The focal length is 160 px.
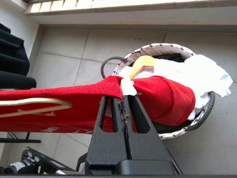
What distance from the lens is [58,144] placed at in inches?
48.90

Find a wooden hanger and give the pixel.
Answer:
[141,65]

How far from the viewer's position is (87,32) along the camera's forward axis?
1.28m

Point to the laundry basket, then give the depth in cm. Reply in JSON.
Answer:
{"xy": [203, 118], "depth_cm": 46.5}

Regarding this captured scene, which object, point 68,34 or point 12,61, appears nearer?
point 12,61

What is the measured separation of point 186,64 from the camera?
0.56m

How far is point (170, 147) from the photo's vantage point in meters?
0.86

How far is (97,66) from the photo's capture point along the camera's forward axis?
1181 mm

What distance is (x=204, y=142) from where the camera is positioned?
801 millimetres

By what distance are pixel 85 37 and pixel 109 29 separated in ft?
0.77

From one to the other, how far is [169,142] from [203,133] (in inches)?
6.74

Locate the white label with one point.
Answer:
(128, 87)

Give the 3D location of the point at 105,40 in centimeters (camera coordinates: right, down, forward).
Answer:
(-9.5, -35.4, 117.9)

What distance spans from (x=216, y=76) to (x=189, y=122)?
0.545 ft

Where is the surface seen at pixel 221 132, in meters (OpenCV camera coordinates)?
(0.474, 0.201, 0.778)

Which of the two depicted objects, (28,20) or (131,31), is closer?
(131,31)

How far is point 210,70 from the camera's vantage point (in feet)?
1.66

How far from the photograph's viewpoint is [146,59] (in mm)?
639

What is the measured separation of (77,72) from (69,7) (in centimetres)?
46.9
